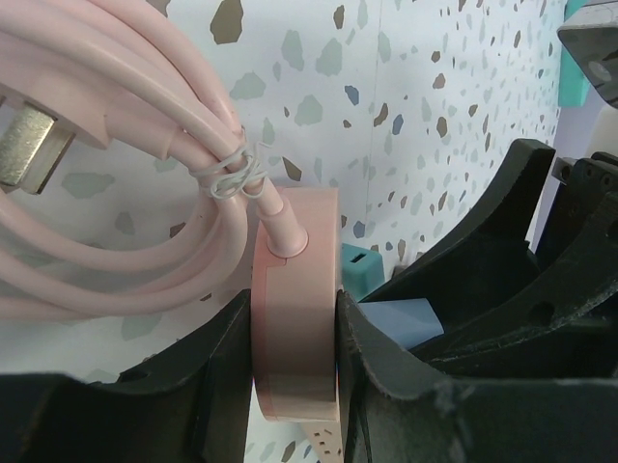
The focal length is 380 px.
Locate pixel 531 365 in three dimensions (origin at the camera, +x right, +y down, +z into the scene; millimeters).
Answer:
(77, 47, 133)

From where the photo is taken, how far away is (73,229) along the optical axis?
137 mm

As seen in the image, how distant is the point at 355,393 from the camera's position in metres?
0.080

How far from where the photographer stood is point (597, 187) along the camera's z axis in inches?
5.24

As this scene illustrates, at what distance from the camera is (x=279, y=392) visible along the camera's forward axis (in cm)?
12.7

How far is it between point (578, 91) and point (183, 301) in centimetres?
64.4

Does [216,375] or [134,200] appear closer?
[216,375]

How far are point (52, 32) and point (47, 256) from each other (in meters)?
0.090

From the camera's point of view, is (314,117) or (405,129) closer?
(314,117)

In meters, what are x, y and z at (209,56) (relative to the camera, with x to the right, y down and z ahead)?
(-0.045, -0.076, 0.159)

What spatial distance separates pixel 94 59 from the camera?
0.236 ft

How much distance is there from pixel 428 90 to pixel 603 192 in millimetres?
190

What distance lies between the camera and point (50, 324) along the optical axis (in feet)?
0.456

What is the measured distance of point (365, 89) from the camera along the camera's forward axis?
0.780 ft

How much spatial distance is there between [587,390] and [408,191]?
285 mm

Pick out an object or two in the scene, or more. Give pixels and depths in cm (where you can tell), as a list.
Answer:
- pale blue plug [401, 323]: 16.6 cm
- bundled pink cord [117, 193]

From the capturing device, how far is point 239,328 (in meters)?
0.109

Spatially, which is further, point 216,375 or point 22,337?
point 22,337
